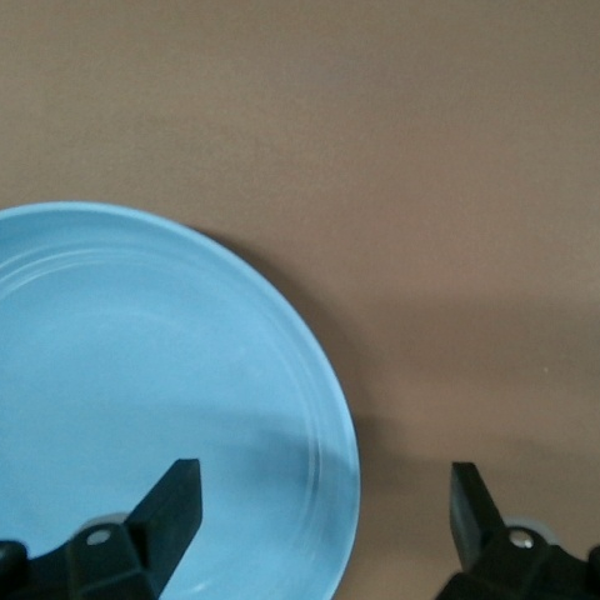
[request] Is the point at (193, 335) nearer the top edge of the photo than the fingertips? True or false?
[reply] true
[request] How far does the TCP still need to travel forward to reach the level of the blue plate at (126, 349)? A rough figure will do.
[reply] 0.03 meters
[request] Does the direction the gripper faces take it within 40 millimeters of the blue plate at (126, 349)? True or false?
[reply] false
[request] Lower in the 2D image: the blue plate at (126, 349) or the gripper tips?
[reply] the gripper tips
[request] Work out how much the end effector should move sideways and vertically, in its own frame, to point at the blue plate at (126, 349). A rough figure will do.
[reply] left 0.08 meters, up 0.04 meters
